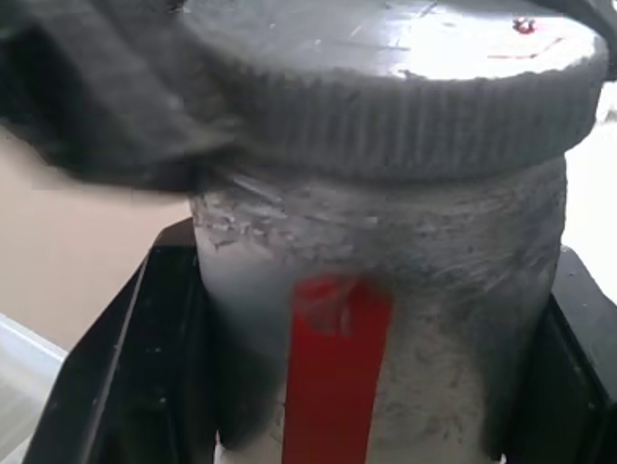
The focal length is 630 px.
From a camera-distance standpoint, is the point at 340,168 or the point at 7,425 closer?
the point at 340,168

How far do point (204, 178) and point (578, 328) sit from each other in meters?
0.04

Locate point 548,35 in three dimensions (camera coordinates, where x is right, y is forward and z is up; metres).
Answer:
(0.025, 0.063, 0.020)

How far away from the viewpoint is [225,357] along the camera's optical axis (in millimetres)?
73

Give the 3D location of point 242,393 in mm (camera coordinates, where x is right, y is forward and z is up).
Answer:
(-8, 73, -19)

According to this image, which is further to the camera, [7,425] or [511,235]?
[7,425]

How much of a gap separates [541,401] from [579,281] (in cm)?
1.5

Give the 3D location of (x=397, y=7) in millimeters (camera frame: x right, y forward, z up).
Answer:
(10, 70, 26)

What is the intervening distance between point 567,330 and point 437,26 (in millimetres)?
35

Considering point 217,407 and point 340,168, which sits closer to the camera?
point 340,168

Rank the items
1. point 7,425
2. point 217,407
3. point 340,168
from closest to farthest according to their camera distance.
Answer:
point 340,168, point 217,407, point 7,425

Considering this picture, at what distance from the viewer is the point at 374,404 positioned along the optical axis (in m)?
0.07

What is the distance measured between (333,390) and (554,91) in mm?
36

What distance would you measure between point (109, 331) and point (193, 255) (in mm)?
14

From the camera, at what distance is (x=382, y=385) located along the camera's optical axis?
6.6 cm

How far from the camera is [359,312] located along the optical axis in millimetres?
61

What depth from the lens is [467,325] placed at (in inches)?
2.52

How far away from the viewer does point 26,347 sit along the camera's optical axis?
294mm

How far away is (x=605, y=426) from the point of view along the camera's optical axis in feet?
0.21

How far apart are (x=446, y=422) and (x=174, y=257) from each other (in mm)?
36

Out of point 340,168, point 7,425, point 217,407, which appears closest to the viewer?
point 340,168

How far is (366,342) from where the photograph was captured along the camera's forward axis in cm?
6.2

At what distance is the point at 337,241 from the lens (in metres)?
0.06
